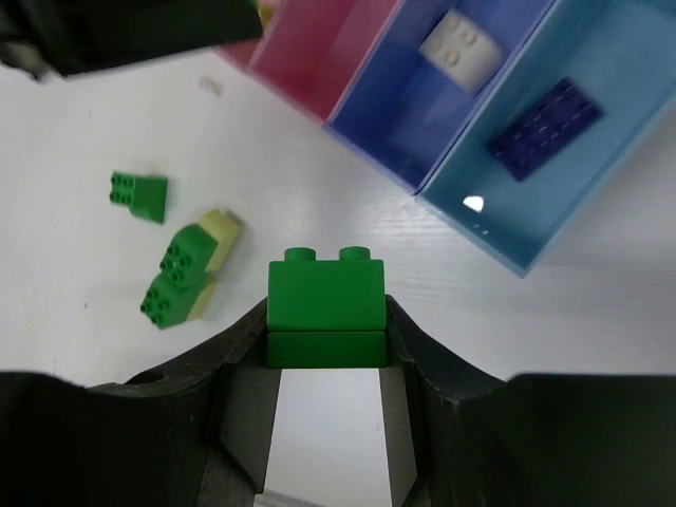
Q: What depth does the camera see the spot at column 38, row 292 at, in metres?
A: I'd say 0.522 m.
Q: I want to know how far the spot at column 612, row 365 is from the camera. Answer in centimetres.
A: Around 26.7 cm.
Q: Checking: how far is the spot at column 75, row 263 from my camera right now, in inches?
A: 19.2 in, roughly.
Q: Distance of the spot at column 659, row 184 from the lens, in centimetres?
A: The spot at column 659, row 184 sits about 25.0 cm away.
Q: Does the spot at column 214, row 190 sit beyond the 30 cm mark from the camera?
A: yes
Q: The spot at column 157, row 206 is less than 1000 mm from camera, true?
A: yes
